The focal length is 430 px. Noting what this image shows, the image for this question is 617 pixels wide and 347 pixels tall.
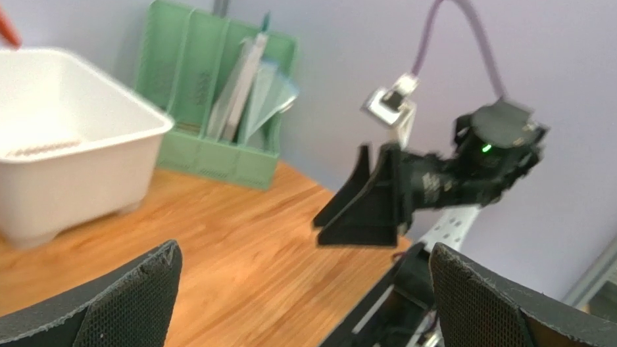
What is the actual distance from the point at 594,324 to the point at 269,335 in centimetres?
57.9

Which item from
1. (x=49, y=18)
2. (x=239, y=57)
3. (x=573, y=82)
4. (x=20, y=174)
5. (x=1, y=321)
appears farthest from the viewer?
(x=239, y=57)

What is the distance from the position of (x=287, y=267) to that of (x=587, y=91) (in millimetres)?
603

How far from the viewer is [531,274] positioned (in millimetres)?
859

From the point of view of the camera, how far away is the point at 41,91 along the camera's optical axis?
827mm

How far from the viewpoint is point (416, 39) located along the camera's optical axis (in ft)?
2.870

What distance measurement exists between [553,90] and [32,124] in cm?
98.0

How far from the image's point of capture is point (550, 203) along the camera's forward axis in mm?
810

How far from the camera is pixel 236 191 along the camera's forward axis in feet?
2.972

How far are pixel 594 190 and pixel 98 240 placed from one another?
0.857 m

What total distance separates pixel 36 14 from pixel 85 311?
2.915ft

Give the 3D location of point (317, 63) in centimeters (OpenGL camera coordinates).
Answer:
(2.0, 25.6, -101.0)

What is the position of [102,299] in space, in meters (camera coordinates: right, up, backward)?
(-0.044, -0.027, -0.090)

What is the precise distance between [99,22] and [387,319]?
809 mm

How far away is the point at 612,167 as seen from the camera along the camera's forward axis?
2.440 ft

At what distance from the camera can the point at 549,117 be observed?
779 mm

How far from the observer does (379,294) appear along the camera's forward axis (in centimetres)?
76.2

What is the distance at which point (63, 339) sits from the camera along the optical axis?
7.5 cm

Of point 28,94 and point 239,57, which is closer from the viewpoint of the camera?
point 28,94

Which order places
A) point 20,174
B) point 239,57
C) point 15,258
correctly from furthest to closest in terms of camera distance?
point 239,57, point 15,258, point 20,174

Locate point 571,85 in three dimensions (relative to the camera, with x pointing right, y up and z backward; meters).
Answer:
(0.459, 0.153, -0.751)

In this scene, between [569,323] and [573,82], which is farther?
[573,82]

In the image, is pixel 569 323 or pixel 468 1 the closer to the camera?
pixel 569 323
